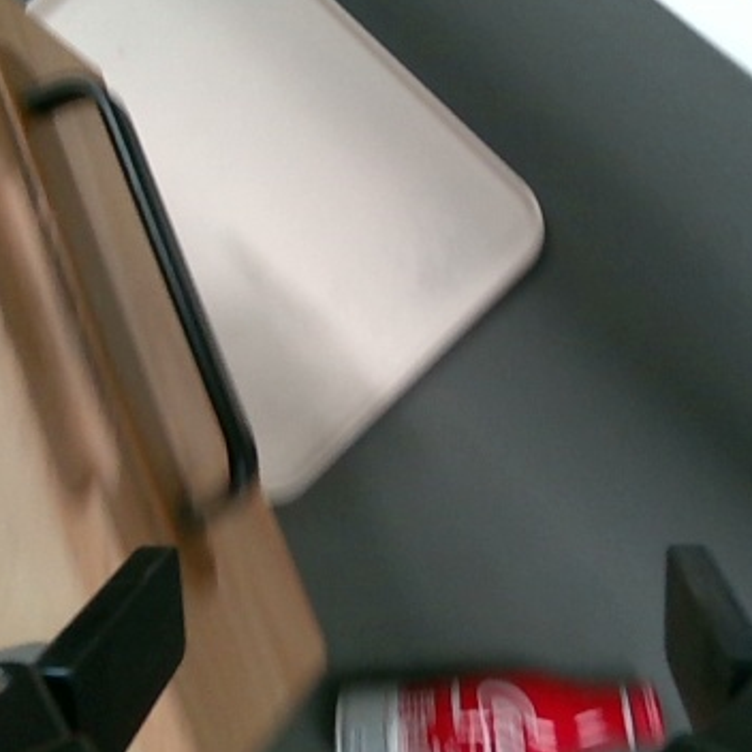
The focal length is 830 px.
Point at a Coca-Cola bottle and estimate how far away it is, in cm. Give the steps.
Position in the image: (488, 727)
Edge pixels: (335, 735), (662, 723)
Apparent size = √((662 - 335)² + (735 - 723)²) = 327 px
Real size ≈ 18.9 cm
Distance = focal length × real size / apparent size = 830 × 18.9 / 327 = 48.0 cm
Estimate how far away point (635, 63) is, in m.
0.56
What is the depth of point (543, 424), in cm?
53.3
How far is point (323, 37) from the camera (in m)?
0.57
